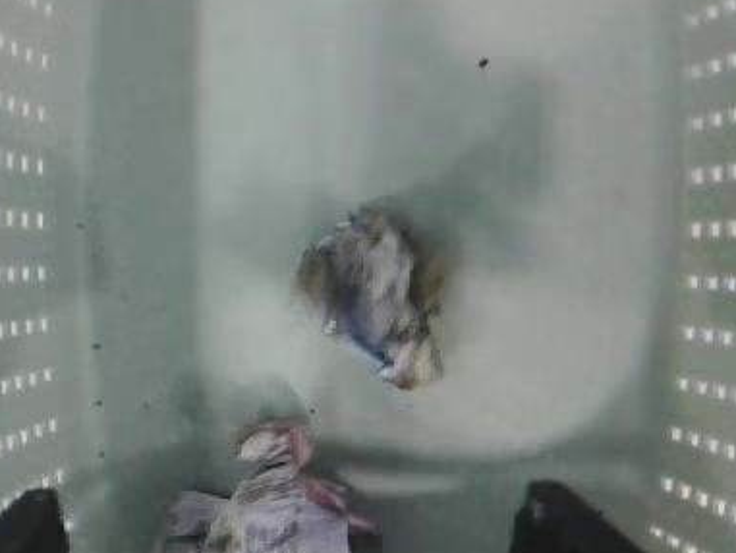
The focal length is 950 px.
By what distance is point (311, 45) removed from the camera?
0.679ft

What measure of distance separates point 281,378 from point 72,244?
5.3cm

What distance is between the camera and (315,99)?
207 millimetres

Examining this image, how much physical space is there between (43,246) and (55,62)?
0.129ft

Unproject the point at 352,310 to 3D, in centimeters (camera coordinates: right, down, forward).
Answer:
(-0.3, 0.7, 19.2)

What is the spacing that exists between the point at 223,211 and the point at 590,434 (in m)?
0.093

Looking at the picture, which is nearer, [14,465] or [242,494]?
[14,465]

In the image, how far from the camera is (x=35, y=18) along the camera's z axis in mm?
188

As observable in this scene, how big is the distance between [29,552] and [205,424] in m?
0.106

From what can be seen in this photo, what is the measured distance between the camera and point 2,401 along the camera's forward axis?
0.171 m

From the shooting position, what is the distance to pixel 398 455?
8.11 inches

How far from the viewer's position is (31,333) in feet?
0.608

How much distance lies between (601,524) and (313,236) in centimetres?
11.3

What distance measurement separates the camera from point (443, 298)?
0.680 ft

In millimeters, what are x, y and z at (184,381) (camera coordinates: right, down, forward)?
(-40, 23, 203)

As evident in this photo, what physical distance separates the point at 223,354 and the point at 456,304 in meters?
0.052

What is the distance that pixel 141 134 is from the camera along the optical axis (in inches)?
8.02

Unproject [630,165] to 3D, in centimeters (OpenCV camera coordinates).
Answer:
(5.6, -2.4, 21.0)

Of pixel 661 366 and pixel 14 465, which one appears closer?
pixel 14 465

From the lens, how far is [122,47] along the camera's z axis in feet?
0.667
